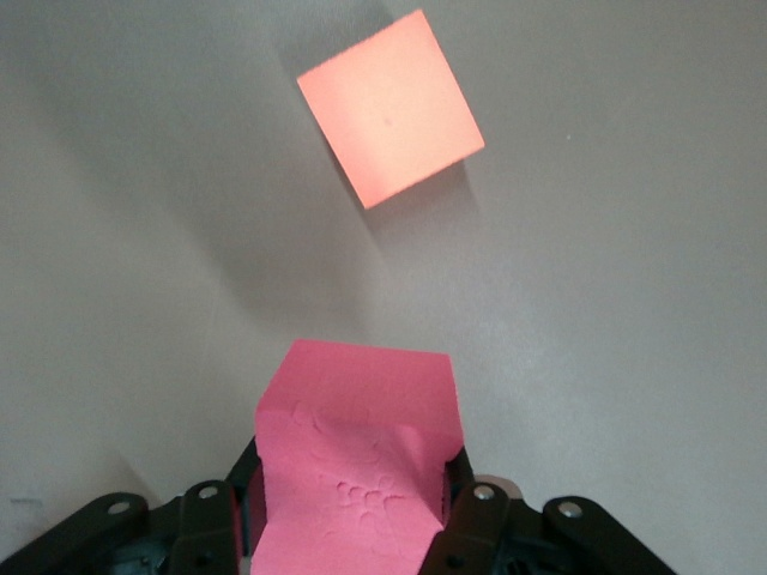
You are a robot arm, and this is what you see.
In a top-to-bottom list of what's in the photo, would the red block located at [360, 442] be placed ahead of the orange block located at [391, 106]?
no
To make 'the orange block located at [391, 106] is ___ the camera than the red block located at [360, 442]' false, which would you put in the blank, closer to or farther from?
closer to
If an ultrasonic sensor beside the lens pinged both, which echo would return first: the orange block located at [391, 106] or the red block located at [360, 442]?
the red block
